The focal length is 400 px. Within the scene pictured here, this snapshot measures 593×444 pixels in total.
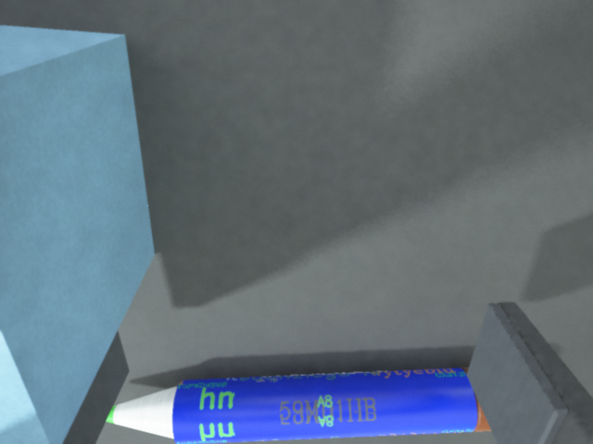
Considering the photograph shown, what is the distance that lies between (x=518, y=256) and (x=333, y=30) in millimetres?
75

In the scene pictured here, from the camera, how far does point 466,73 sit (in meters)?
0.08

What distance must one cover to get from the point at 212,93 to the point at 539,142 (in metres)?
0.07

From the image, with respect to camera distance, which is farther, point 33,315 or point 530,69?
point 530,69

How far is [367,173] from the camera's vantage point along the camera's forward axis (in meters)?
0.09

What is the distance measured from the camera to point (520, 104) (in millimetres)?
84

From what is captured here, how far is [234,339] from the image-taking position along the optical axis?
0.391 ft

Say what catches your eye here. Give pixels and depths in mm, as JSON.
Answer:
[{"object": "marker", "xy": [309, 407], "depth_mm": 114}]

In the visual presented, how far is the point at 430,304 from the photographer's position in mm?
113

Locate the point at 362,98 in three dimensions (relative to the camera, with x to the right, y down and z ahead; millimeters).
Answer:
(14, -26, 83)

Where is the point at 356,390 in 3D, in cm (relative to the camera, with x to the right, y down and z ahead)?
(1.7, 4.9, 11.6)

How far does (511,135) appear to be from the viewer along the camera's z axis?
8.8 centimetres

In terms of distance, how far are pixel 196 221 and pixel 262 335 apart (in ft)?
0.14

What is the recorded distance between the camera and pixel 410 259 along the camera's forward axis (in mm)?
105

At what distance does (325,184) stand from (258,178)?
16 mm

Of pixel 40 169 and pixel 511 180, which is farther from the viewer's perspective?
pixel 511 180

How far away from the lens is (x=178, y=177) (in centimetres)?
9.1

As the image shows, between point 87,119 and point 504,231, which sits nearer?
point 87,119
